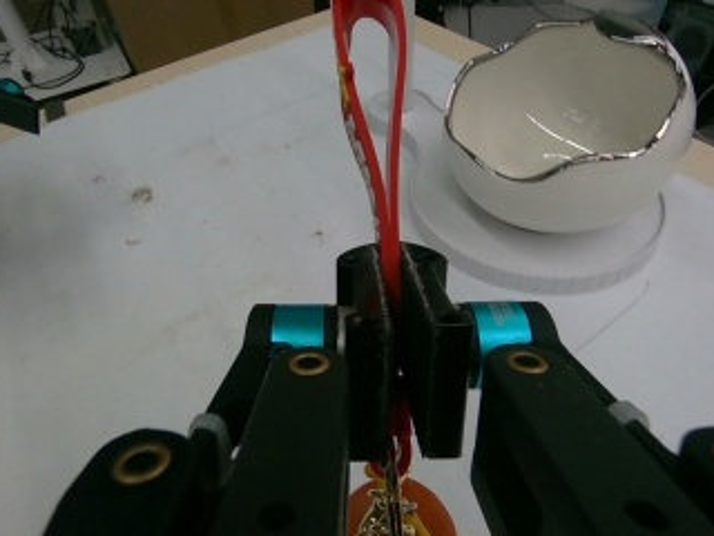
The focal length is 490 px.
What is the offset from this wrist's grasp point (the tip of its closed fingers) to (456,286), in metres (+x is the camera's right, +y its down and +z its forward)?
(0.056, 0.005, 0.186)

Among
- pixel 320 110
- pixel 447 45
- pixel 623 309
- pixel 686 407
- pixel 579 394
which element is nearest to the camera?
pixel 579 394

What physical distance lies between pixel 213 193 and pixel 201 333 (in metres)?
0.136

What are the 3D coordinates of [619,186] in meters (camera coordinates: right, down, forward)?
(0.132, -0.041, 0.250)

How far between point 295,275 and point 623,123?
22.0 cm

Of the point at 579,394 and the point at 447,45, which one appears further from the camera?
the point at 447,45

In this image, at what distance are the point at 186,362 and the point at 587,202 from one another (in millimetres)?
235

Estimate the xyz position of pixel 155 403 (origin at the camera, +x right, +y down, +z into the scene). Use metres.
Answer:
(-0.109, 0.073, 0.257)

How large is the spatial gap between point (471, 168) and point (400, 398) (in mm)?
206

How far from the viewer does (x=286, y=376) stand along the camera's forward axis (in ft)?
0.218

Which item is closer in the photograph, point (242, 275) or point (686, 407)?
point (686, 407)

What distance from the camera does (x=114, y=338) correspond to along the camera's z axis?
0.289 m

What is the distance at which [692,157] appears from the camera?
1.278 ft

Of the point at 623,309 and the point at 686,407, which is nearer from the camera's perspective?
the point at 686,407

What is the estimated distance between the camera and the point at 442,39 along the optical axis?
53.6 cm

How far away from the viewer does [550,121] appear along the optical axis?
33.1cm

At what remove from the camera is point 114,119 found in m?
0.469

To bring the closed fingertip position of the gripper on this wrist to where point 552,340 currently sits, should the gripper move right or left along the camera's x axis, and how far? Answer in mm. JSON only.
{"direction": "right", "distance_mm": 29}

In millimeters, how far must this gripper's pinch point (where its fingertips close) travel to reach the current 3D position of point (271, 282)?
207

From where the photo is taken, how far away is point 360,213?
34.9 cm

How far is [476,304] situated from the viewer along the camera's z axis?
0.088 meters

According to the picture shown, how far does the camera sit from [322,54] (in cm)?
53.3

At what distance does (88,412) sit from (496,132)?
1.007ft

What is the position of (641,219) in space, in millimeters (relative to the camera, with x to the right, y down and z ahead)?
(179, -30, 313)

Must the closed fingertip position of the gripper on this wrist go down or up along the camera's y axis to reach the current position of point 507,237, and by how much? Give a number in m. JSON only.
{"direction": "up", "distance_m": 0.025}

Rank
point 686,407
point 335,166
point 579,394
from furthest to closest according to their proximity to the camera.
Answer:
point 335,166
point 686,407
point 579,394

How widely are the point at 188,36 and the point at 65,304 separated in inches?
68.62
